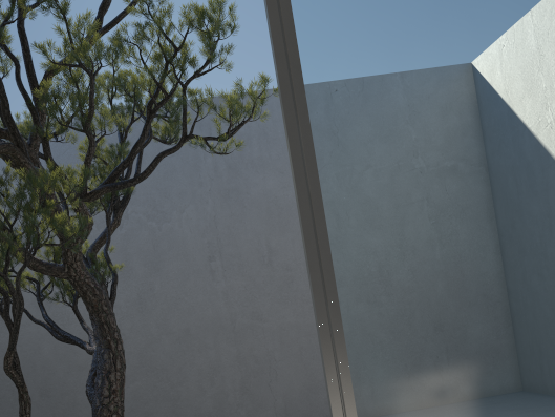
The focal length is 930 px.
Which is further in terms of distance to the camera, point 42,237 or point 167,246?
point 167,246

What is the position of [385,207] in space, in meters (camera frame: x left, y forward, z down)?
(-0.19, 1.62, 0.00)

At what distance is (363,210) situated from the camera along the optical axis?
161cm

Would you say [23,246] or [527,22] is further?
[23,246]

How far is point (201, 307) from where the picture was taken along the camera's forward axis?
737 centimetres

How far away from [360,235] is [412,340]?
0.20 m

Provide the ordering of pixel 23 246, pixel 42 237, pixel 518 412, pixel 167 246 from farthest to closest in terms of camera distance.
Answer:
pixel 167 246 > pixel 23 246 > pixel 42 237 > pixel 518 412

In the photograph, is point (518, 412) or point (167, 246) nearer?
point (518, 412)

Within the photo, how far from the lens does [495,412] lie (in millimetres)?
1594

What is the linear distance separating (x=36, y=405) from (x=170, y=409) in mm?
1042

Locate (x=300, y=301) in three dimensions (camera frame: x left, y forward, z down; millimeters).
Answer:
(-187, 7476, 753)

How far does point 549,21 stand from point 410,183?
1.26 feet

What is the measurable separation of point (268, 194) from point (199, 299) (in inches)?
39.7

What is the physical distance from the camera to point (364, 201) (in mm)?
1616

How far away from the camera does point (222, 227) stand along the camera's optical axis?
24.5ft

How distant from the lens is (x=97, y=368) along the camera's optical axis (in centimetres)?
440

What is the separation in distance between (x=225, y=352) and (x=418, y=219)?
587 cm

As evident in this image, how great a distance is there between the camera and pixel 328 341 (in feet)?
5.13

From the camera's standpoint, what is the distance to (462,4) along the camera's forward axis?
1.68 meters

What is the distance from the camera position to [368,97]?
1.64m

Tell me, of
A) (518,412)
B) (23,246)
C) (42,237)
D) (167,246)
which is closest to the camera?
(518,412)

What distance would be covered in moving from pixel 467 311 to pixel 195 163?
6.02 metres

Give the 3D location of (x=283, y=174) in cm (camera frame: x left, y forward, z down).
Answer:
(-5, 760, -26)
